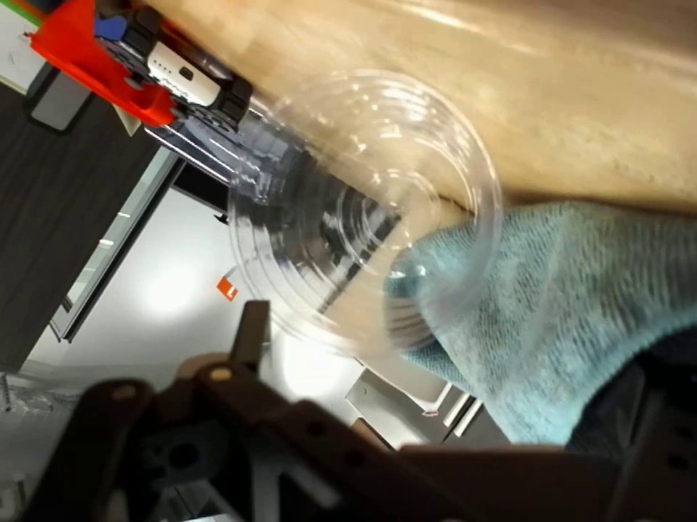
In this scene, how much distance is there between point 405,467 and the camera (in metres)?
0.079

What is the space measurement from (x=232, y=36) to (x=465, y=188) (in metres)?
0.163

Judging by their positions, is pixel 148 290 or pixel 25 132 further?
pixel 148 290

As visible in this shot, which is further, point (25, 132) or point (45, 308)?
point (45, 308)

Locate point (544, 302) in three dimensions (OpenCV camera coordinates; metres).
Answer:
(0.061, 0.013, 0.170)

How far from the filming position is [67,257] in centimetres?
128.9

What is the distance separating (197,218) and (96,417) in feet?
15.509

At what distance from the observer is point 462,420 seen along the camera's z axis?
2.451m

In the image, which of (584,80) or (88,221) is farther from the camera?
(88,221)

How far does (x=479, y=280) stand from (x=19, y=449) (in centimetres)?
507.2

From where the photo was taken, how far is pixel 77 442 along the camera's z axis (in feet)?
0.290

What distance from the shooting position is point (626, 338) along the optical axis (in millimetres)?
126

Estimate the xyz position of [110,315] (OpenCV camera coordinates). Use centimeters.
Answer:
(-202.3, 46.1, 442.1)

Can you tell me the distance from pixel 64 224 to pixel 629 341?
4.442 feet

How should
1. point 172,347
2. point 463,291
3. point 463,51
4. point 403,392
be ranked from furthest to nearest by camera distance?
point 172,347
point 403,392
point 463,291
point 463,51

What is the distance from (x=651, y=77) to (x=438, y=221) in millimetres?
161

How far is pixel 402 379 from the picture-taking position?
7.868ft

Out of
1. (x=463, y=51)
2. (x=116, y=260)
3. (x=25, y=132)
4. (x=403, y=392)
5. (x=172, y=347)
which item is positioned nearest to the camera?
(x=463, y=51)

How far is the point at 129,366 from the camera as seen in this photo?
473.0cm

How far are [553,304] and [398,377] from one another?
230.5cm

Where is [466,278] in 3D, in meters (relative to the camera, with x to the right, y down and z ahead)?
(0.051, 0.008, 0.234)

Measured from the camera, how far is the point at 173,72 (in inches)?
16.52

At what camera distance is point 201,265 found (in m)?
4.813
